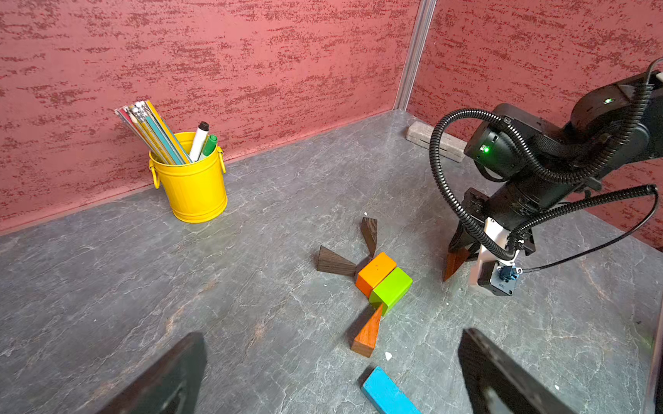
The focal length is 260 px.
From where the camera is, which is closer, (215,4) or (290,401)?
(290,401)

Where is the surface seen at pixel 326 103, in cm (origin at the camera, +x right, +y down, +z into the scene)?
(-1.4, -26.6, 70.2)

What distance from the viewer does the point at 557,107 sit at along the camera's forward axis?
23.99 inches

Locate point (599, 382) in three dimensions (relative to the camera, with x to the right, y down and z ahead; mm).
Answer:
(351, 215, 348)

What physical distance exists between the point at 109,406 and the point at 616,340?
594 millimetres

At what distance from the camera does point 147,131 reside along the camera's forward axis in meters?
0.360

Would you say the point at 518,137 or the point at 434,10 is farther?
the point at 434,10

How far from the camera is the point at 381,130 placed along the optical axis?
0.769 meters

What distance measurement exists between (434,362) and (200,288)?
0.331 metres

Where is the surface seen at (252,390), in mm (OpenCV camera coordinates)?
(-89, 193, 302)

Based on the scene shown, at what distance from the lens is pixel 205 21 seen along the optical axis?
0.427 metres

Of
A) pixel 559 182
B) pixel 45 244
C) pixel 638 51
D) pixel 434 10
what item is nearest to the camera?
pixel 559 182

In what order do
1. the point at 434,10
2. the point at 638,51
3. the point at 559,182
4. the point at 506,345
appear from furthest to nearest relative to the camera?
1. the point at 434,10
2. the point at 638,51
3. the point at 506,345
4. the point at 559,182

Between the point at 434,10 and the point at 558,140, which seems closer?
the point at 558,140

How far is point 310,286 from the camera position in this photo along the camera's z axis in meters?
0.397

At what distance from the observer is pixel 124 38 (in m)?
0.377

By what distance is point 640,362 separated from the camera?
0.374 meters

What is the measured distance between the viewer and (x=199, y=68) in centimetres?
46.0

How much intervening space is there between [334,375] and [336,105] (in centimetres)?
61.6

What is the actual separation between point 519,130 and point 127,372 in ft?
1.684

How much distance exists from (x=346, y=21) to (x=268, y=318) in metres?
0.615

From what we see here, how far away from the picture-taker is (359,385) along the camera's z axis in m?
0.317

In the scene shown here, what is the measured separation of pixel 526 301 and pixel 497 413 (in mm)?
436
